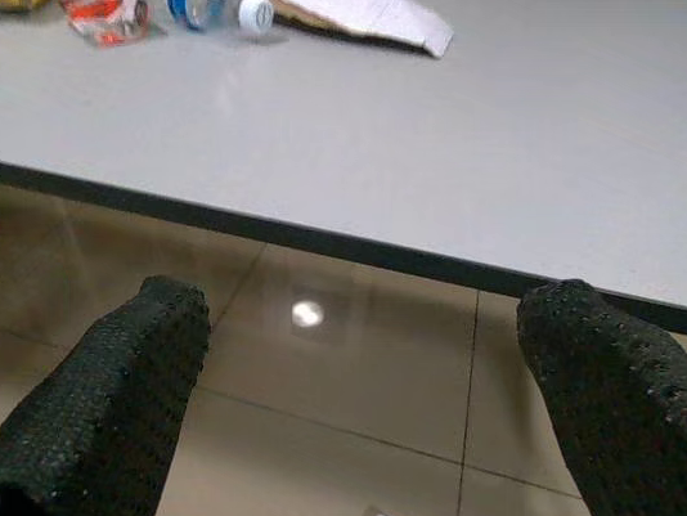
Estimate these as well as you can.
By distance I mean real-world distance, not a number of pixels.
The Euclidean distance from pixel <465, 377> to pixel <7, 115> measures 89.0 cm.
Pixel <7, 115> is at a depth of 32.0 cm.
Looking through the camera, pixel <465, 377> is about 101.7 cm away.
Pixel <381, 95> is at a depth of 37.2 cm.
